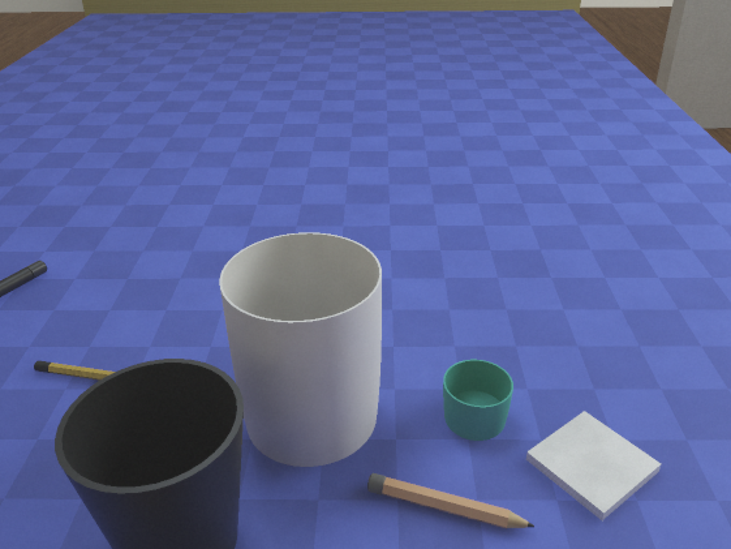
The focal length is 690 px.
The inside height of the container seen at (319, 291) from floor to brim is 9.9 cm.
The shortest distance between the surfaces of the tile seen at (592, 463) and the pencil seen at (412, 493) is 3.3 cm.
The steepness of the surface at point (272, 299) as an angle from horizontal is 89 degrees.
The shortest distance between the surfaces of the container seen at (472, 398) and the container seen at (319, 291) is 3.8 cm.
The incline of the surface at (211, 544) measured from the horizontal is 82 degrees.
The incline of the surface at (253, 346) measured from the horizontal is 90 degrees.
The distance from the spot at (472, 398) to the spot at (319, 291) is 11.7 cm.
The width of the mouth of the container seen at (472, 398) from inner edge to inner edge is 3.9 cm.
